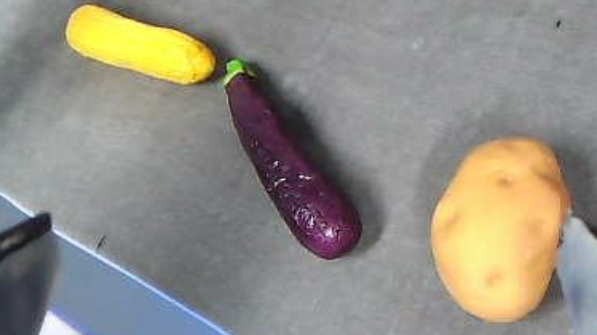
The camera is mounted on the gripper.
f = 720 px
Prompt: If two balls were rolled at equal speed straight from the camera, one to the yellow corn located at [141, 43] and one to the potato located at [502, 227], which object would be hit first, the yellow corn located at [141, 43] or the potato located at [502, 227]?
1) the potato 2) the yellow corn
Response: 1)

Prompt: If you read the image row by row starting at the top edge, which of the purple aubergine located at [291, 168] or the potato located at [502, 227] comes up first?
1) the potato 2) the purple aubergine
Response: 2)

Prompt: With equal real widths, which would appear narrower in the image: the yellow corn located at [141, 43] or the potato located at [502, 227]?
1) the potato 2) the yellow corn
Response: 2)

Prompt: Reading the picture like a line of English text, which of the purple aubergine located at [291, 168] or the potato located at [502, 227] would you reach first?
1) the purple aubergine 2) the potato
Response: 1)

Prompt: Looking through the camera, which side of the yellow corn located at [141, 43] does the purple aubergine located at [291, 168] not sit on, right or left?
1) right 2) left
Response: 2)

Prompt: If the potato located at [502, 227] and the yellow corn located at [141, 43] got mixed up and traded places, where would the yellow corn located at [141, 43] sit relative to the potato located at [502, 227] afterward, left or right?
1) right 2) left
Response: 1)

